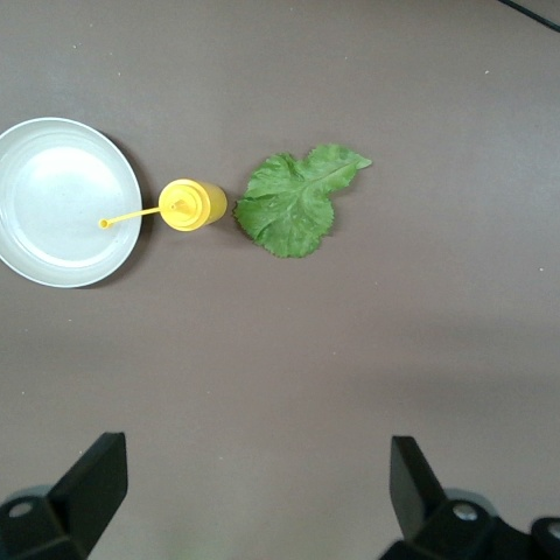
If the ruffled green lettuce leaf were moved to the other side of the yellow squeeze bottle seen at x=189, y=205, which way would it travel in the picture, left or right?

Left

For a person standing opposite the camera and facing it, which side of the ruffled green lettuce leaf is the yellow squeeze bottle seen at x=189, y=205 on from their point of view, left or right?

Right

